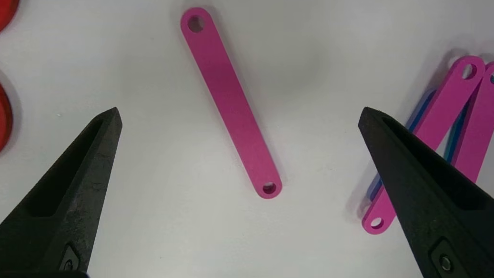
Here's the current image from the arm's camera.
(1) how long the pink bar at (200, 32) is?
Solution: 130 millimeters.
(2) Does the pink bar at (200, 32) have a width larger than 40 millimeters? Write 1 for yes and 0 for no.
Solution: 0
(3) From this vantage point, how far off is the pink bar at (200, 32)?
Solution: 171 millimeters.
